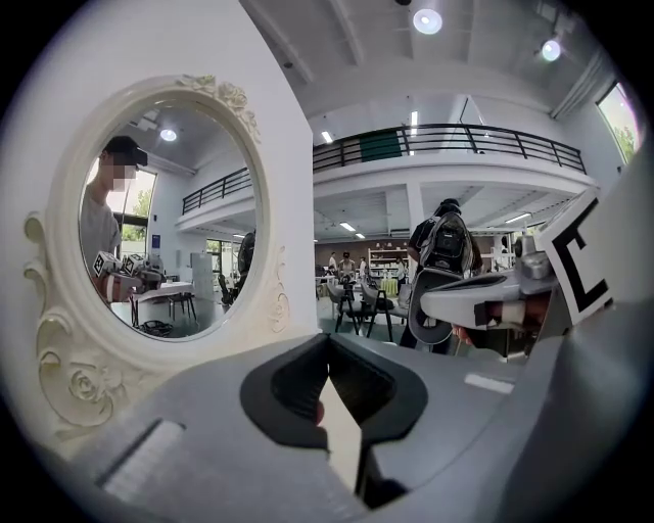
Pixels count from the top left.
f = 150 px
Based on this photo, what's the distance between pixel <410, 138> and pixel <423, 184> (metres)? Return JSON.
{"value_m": 1.08}

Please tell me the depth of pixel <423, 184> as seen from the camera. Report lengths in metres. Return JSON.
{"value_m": 2.20}

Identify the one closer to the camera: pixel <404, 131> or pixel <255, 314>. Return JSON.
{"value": "pixel <255, 314>"}

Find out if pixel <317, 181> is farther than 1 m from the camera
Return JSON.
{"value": true}

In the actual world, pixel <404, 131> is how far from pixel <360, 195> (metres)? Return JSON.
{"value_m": 1.61}

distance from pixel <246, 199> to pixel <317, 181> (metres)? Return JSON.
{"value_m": 1.70}

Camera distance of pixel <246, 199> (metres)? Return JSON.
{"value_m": 3.19}

